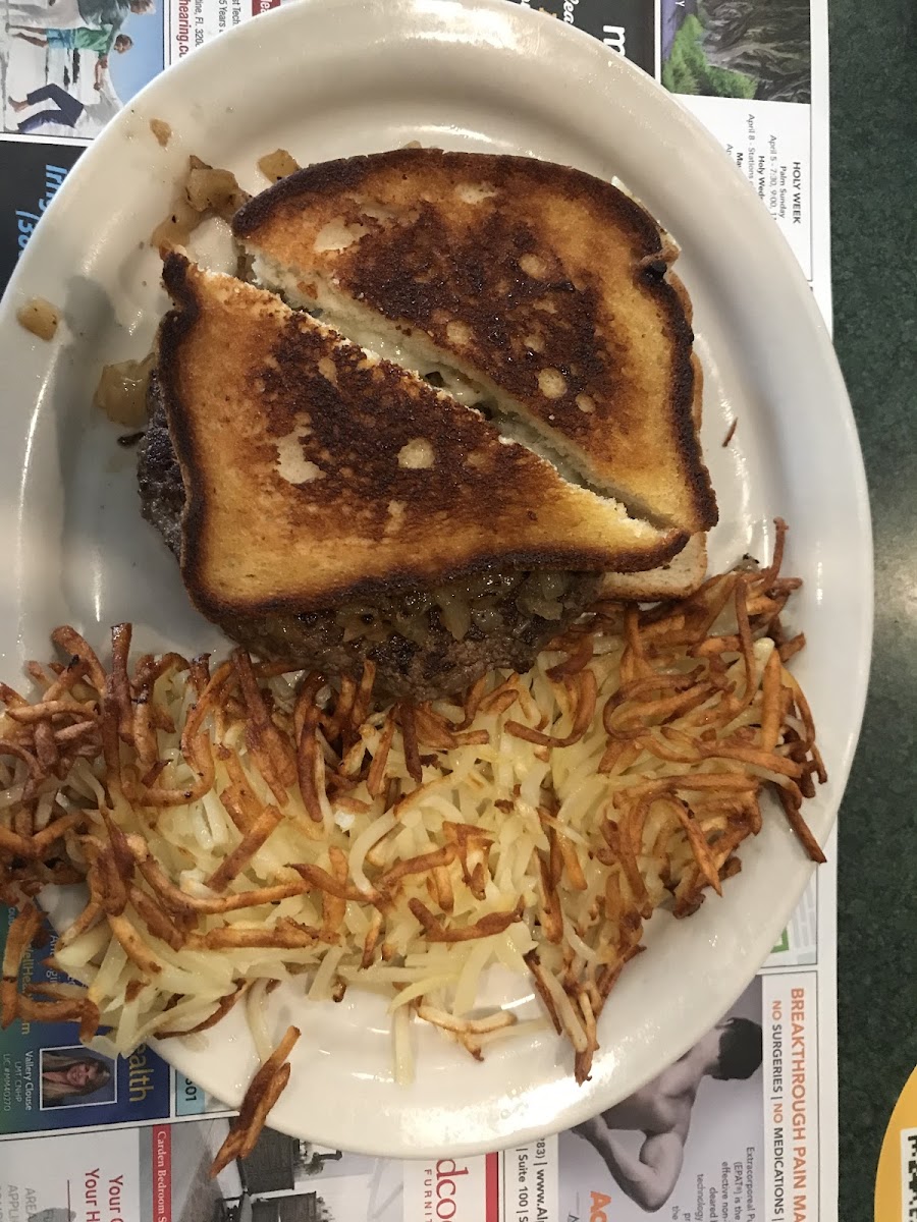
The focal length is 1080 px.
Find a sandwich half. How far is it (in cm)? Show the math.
Location: (360, 500)
Opposite edges: (154, 386), (573, 617)
Size in pixels = sqrt((573 - 154)^2 + (617 - 386)^2) = 478 px
Physical size: about 12.4 cm
Distance from the camera = focal length * physical size / size in pixels = 1080 * 12.4 / 478 = 28.0 cm
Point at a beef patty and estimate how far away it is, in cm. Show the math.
Location: (390, 622)
Opposite edges: (145, 515), (533, 659)
Size in pixels = sqrt((533 - 145)^2 + (659 - 515)^2) = 414 px
Physical size: about 10.9 cm
Distance from the camera = focal length * physical size / size in pixels = 1080 * 10.9 / 414 = 28.4 cm
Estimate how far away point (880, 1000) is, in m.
0.373
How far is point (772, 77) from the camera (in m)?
0.355
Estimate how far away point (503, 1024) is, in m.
0.302
